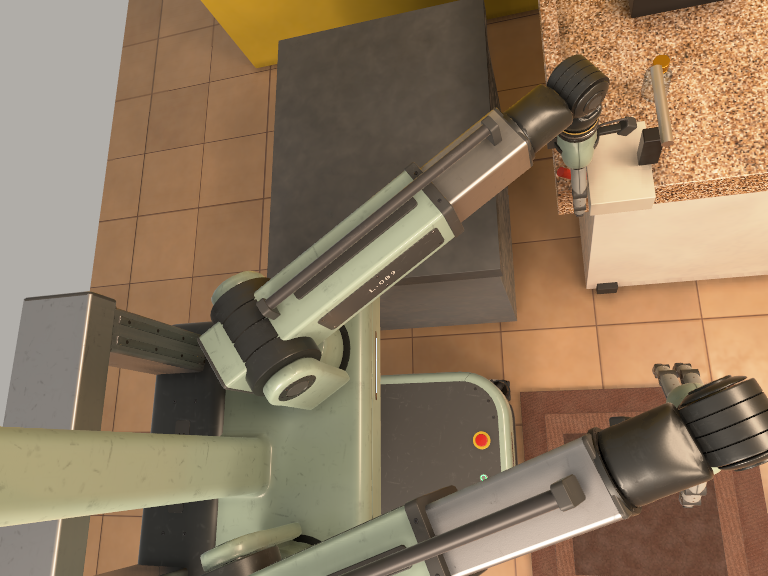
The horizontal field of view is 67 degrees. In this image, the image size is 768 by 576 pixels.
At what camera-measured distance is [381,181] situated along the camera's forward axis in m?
1.451

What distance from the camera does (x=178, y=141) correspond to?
2.551 meters

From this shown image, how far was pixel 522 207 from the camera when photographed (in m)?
2.019

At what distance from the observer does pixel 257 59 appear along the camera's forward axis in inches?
97.33

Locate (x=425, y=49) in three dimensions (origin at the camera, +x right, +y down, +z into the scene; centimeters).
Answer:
(10.7, -61.6, 151.4)

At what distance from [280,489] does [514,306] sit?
1109mm

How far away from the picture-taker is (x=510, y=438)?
5.262 ft

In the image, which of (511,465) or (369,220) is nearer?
(369,220)

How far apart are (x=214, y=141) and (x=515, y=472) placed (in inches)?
89.96

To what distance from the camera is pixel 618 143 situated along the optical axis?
98.3cm

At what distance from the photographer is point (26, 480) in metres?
0.489

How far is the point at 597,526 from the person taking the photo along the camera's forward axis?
0.477m

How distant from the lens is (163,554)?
2.904ft

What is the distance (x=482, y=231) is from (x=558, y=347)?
69.6 centimetres

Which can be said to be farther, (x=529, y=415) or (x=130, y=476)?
(x=529, y=415)

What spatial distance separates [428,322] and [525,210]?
527 millimetres

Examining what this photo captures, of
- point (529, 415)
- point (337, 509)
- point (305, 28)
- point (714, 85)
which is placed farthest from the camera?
point (305, 28)

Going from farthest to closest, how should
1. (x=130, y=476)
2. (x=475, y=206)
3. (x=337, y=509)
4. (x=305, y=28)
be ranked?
1. (x=305, y=28)
2. (x=337, y=509)
3. (x=475, y=206)
4. (x=130, y=476)

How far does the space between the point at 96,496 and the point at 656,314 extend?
5.496 feet

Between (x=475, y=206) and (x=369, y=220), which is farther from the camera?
(x=475, y=206)

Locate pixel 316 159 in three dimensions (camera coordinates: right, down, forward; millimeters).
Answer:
(-176, -334, 1524)

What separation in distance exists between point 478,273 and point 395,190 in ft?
2.070

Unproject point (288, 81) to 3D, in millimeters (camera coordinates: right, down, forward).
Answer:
(-264, -570, 1618)
